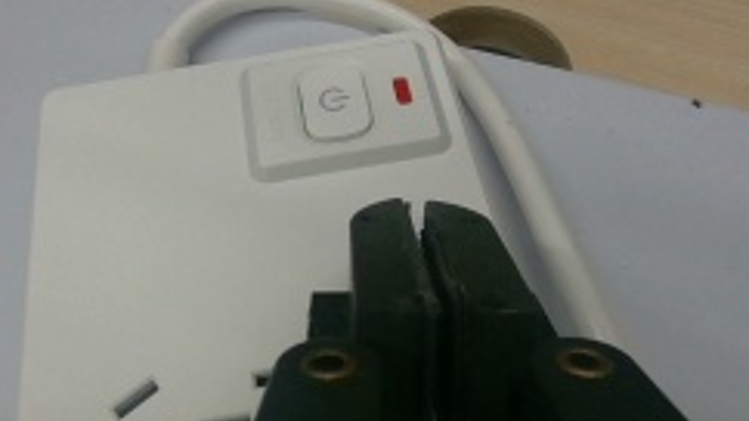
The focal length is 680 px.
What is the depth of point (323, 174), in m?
0.127
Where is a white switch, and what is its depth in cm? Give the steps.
Pixel: (329, 88)
Edges: (300, 111), (366, 94)
Size in pixels = sqrt((366 - 300)^2 + (111 - 94)^2) = 68 px
True size ≈ 1.3 cm
Distance from the camera = focal length * true size / size in pixels = 680 * 1.3 / 68 = 13.0 cm
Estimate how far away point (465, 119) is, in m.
0.158
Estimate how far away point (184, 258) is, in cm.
12.0
